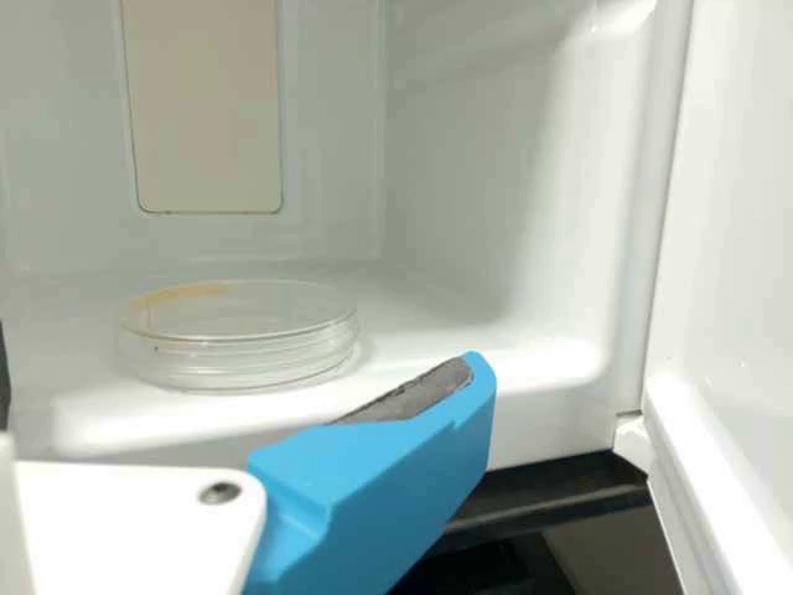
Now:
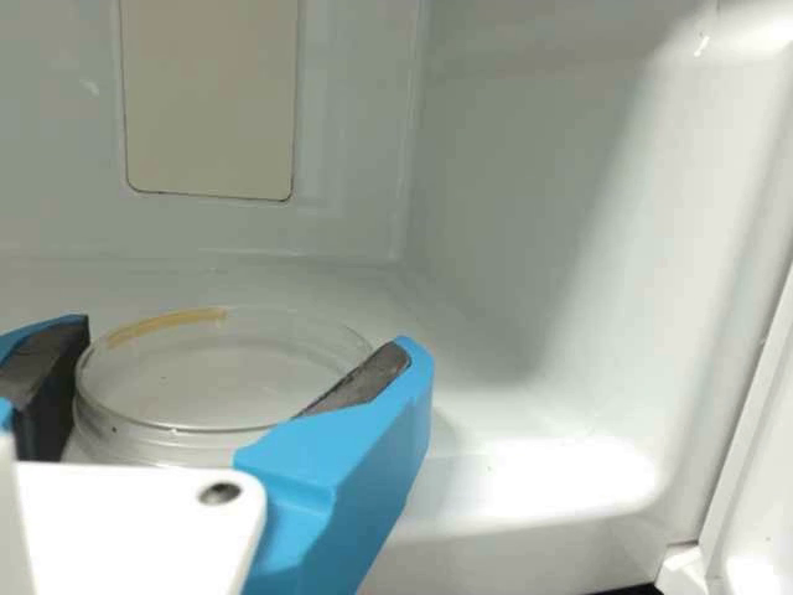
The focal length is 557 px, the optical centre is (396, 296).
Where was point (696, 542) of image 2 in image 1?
[640, 411]
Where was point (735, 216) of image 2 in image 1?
[627, 146]
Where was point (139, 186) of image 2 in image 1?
[149, 207]
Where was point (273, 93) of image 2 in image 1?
[260, 119]
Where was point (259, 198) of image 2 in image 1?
[254, 211]
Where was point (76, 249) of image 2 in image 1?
[94, 268]
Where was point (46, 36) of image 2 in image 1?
[62, 84]
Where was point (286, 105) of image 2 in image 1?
[272, 129]
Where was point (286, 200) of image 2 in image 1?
[277, 211]
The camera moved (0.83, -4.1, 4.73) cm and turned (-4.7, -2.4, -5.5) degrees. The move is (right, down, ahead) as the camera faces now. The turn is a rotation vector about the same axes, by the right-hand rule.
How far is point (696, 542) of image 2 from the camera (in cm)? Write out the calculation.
In image 1: (640, 411)
Lens distortion: small
Corrected for the turn = (640, 411) rotated by (4.7, 2.4, 5.5) degrees = (654, 390)
Parallax in y = 390 − 542 = -152 px
Pixels from centre = 390 − 296 = 94 px
Depth = (focal length × move down − pixels from centre × move ahead) / parallax = (557 × (-4.1) − 94 × 4.73) / (-152) = (-2283.7 − 444.62) / (-152) = -2728.32 / (-152) = 17.9 cm
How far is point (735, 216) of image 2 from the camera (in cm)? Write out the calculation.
In image 1: (627, 146)
Lens distortion: small
Corrected for the turn = (627, 146) rotated by (4.7, 2.4, 5.5) degrees = (677, 118)
Parallax in y = 118 − 216 = -98 px
Pixels from centre = 118 − 296 = -178 px
Depth = (focal length × move down − pixels from centre × move ahead) / parallax = (557 × (-4.1) − (-178) × 4.73) / (-98) = (-2283.7 − (-841.94)) / (-98) = -1441.76 / (-98) = 14.7 cm
